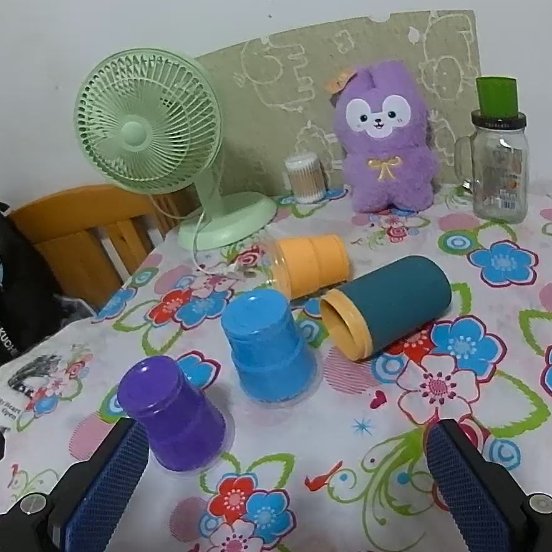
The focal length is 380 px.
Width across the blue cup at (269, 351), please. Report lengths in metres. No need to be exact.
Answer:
0.06 m
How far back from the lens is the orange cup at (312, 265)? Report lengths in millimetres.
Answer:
379 mm
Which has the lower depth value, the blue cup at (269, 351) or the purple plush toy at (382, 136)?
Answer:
the blue cup
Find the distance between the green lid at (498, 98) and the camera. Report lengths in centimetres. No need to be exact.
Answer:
34 cm
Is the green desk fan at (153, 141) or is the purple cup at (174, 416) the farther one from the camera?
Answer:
the green desk fan
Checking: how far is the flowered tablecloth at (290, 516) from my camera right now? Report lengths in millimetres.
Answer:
240 mm
